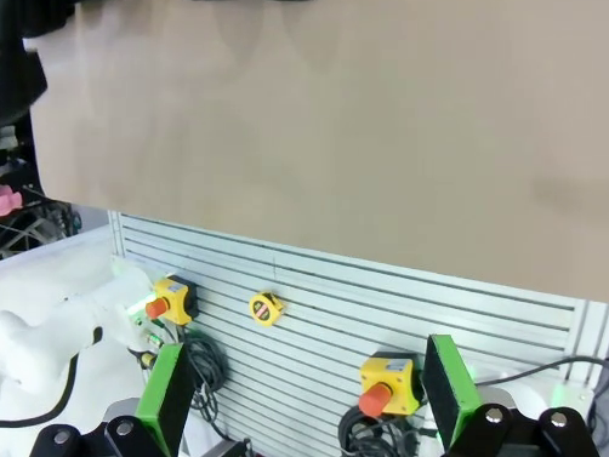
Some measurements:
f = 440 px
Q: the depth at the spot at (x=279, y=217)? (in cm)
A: 52
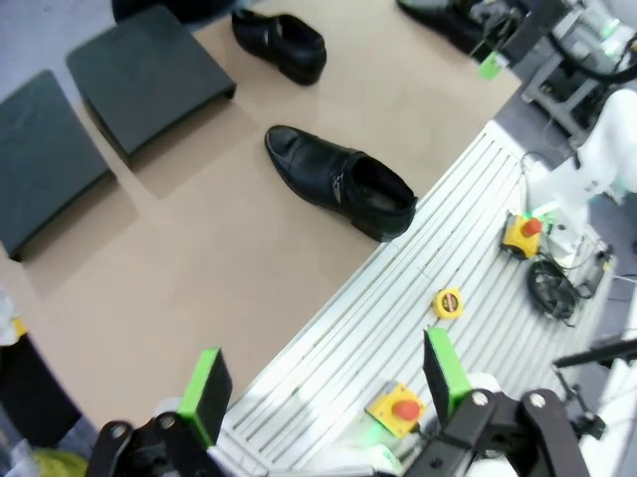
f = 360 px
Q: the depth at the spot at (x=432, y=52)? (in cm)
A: 78
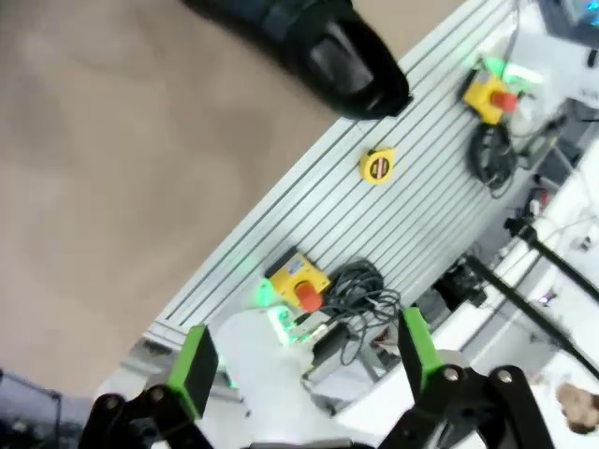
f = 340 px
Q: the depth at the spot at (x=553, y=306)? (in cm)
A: 107
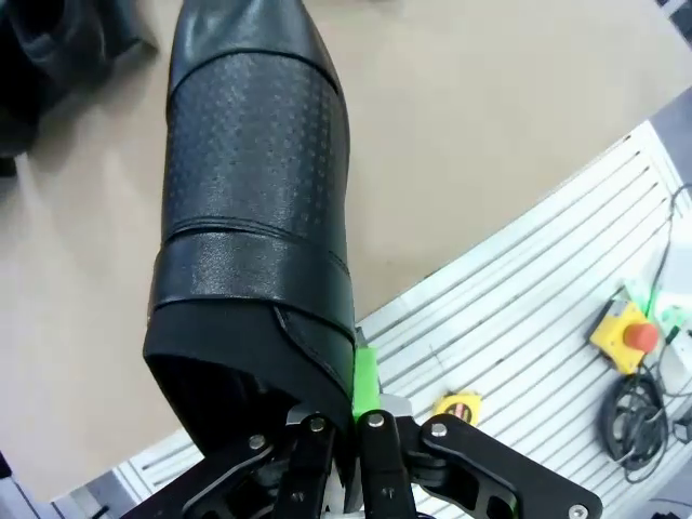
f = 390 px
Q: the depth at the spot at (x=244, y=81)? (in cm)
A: 12
